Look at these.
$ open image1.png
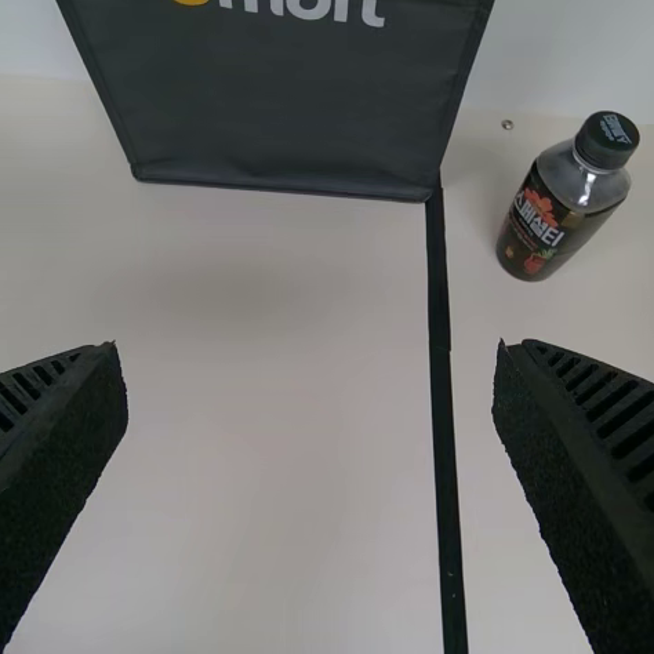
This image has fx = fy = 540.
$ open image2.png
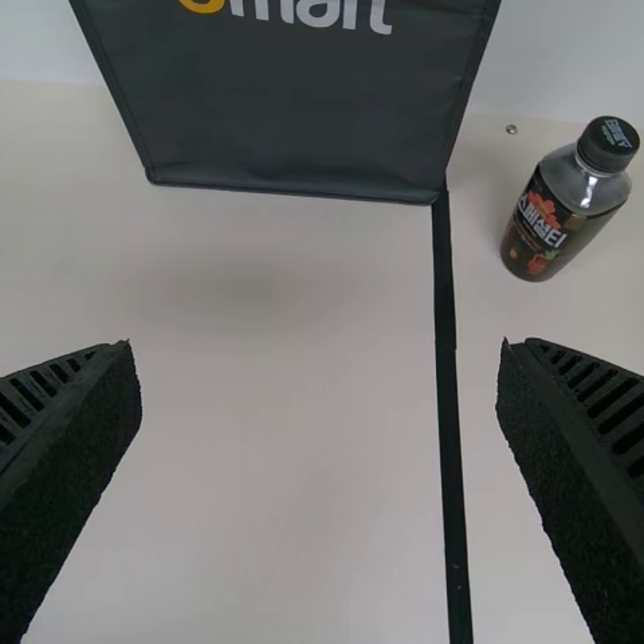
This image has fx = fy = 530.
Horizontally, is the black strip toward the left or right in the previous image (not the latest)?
right

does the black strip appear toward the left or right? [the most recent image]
right

